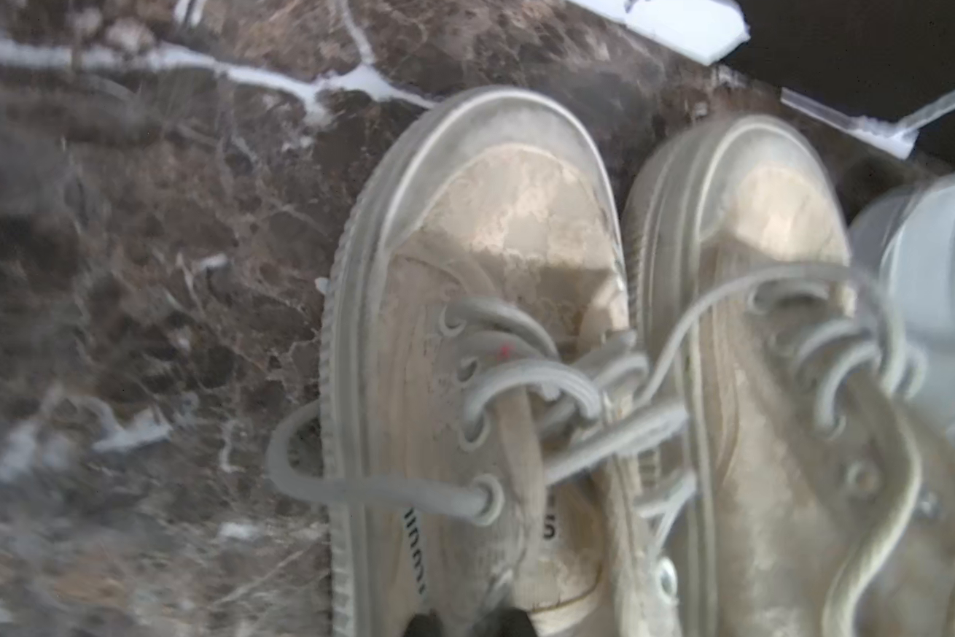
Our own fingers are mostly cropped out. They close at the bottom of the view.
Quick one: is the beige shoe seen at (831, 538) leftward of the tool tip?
no
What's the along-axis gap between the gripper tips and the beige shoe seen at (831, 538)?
29 millimeters
